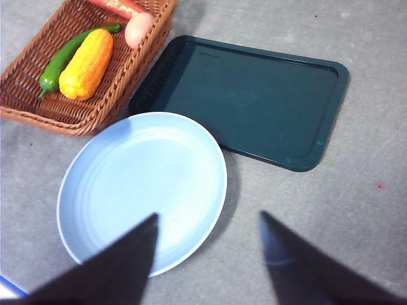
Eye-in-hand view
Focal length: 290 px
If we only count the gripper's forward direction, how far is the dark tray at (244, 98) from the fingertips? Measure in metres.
0.269 metres.

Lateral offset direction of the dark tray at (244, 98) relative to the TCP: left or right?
Right.

